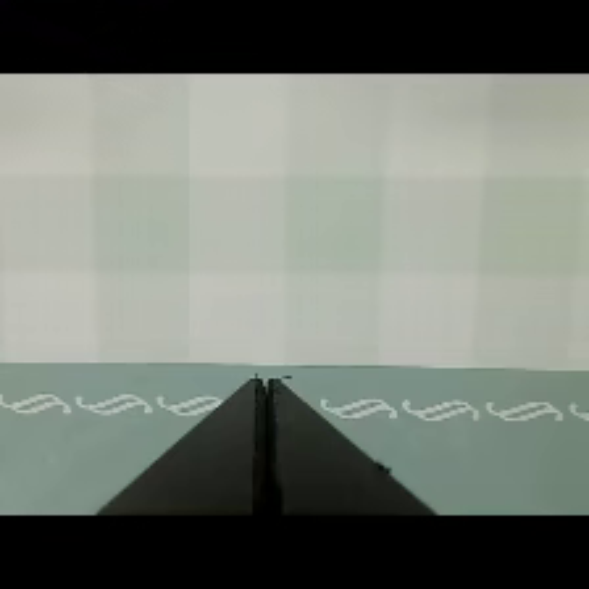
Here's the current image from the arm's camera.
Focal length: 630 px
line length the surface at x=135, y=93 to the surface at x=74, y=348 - 10.9cm.
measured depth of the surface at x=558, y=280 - 25.5cm.
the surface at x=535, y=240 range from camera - 25.3cm.
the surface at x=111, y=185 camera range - 25.9cm.
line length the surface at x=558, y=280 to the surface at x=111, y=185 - 18.6cm.
